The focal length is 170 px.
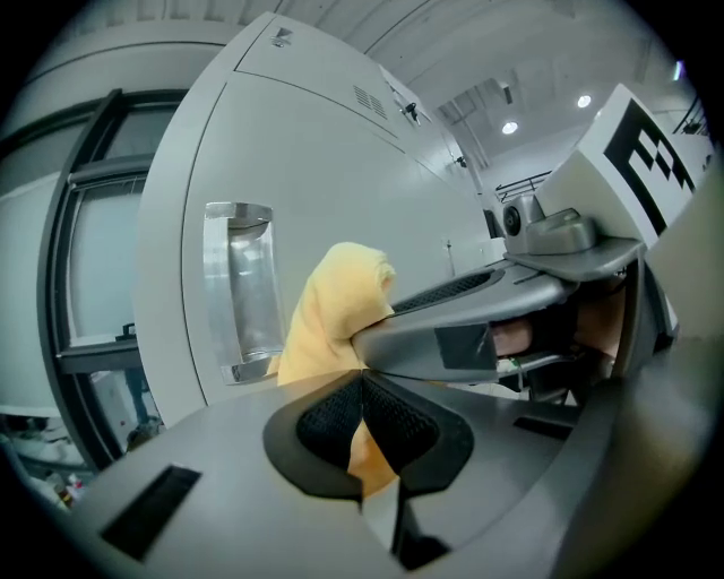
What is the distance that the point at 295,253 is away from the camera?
11.5cm

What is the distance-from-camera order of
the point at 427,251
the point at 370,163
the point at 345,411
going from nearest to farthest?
1. the point at 345,411
2. the point at 370,163
3. the point at 427,251

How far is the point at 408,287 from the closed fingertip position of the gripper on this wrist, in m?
0.107

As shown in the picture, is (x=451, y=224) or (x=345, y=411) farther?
(x=451, y=224)

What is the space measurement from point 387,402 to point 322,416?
3.3cm

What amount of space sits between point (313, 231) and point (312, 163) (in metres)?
0.067

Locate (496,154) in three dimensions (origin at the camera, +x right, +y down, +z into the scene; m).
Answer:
(4.473, -4.362, 3.922)

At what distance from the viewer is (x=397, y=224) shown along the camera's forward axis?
0.636 ft

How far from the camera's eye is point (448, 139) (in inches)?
20.52

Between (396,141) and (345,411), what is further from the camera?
(396,141)

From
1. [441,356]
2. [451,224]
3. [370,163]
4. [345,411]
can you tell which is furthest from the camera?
[451,224]

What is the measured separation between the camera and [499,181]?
13.867 feet

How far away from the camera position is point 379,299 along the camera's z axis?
0.083m

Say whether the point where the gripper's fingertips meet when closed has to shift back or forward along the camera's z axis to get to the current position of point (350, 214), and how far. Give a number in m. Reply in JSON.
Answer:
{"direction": "forward", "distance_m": 0.040}

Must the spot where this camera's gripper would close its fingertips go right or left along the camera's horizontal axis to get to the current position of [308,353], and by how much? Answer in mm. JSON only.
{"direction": "left", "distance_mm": 39}

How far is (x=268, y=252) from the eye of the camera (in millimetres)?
103

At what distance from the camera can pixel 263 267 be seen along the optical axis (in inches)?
3.93

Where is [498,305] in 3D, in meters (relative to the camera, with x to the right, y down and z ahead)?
(0.047, 0.007, 0.049)

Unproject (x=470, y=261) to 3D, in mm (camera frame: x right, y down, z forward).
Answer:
(260, -57, 366)

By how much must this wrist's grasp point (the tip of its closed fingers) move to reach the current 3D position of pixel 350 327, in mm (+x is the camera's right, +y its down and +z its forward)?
(-14, -31, -18)

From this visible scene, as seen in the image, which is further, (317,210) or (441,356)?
(317,210)

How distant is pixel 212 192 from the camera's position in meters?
0.080

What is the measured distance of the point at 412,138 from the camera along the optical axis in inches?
10.94

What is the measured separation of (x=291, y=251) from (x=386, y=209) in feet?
0.402

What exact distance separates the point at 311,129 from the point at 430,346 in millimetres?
208

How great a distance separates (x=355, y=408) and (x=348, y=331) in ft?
0.168

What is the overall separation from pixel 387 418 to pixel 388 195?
21.6 cm
